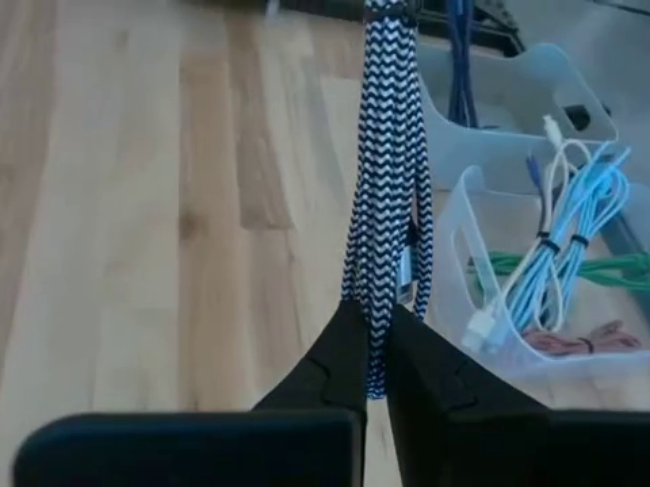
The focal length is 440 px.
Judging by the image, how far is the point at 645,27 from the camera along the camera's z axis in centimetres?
322.6

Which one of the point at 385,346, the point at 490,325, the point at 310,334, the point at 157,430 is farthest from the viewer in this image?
the point at 310,334

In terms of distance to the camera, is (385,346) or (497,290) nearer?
(385,346)

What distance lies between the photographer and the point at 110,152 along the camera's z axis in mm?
321

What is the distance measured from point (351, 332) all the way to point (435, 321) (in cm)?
24.9

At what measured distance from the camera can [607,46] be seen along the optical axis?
2861 mm

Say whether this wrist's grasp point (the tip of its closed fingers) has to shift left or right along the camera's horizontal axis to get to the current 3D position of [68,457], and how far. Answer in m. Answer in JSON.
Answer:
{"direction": "left", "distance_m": 0.033}

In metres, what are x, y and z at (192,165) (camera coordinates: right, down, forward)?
(-0.100, -0.059, 0.335)

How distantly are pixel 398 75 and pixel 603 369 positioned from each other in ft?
1.05

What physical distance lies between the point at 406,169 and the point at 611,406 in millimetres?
339

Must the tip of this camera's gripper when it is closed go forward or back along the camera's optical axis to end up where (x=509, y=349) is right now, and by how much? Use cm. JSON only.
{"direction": "forward", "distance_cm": 15.4}

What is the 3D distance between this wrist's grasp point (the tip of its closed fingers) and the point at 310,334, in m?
0.19

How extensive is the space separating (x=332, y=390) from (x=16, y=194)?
30.2 cm

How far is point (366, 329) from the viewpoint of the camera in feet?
0.29

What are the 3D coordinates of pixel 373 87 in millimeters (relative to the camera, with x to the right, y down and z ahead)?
(10, -32, 88)

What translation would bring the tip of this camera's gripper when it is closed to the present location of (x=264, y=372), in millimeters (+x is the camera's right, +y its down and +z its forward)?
(-49, 61, 161)

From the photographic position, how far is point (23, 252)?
0.873ft

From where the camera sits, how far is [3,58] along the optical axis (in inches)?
13.27

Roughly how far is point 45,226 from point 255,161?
0.15 metres

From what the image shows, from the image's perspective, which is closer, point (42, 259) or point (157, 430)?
point (157, 430)

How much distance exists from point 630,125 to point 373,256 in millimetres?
2965

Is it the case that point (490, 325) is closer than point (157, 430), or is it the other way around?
point (157, 430)

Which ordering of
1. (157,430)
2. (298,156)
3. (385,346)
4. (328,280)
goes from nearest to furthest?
1. (157,430)
2. (385,346)
3. (328,280)
4. (298,156)

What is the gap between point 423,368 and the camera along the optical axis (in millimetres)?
71

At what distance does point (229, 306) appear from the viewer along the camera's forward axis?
28.6 centimetres

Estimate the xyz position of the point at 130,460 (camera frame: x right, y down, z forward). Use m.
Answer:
(-0.016, 0.018, 0.036)

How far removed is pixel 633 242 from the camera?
1.161 feet
